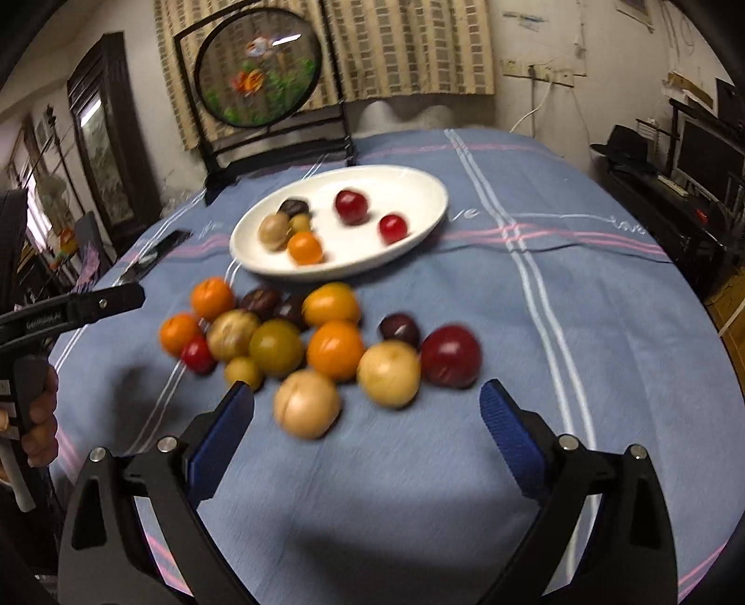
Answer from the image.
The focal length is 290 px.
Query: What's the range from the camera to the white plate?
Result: 34.7 cm
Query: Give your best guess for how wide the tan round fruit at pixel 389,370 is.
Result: 3.5 cm
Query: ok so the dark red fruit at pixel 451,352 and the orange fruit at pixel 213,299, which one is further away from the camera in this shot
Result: The orange fruit
